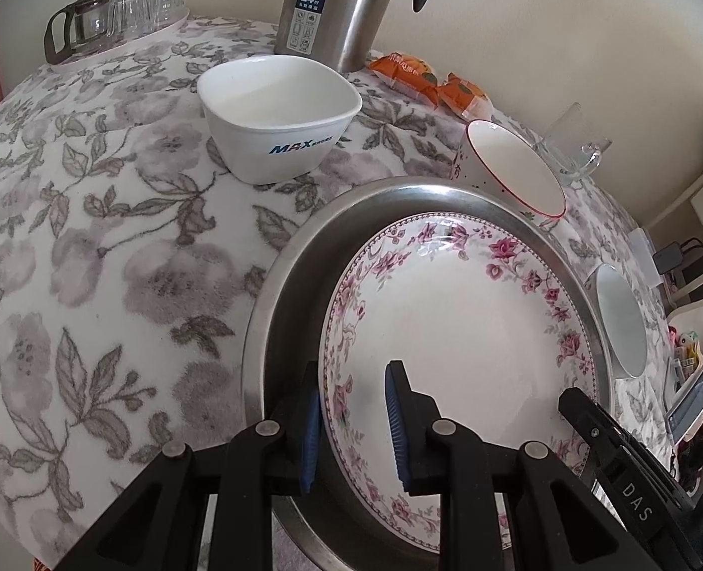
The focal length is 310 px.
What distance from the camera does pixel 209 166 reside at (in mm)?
207

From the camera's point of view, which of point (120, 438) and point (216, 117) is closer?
point (120, 438)

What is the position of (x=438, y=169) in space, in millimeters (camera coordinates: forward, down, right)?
(277, -114, 85)

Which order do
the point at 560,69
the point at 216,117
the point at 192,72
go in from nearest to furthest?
the point at 216,117 → the point at 192,72 → the point at 560,69

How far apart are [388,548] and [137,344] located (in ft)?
0.531

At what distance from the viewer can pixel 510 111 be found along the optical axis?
44.6 cm

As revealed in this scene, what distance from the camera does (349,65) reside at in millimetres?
321

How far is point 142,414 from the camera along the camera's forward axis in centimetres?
12.6

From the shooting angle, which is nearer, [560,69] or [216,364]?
[216,364]

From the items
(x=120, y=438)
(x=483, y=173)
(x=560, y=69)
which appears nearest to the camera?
(x=120, y=438)

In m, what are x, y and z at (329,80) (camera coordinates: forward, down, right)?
(0.206, -0.163, -0.018)

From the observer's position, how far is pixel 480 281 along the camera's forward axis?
7.09 inches

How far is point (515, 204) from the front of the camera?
19.9 cm

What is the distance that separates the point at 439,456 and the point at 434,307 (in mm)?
106

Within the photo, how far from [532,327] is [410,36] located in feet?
1.601

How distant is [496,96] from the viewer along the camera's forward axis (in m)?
0.432

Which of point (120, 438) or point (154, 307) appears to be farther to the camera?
point (154, 307)

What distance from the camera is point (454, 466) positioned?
61 millimetres

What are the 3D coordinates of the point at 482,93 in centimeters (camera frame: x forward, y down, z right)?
(32.8, -26.0, 17.5)

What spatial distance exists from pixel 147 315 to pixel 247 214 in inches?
3.70

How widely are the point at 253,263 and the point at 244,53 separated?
0.324m

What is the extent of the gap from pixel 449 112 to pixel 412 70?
7.3cm

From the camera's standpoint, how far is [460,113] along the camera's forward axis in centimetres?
32.9
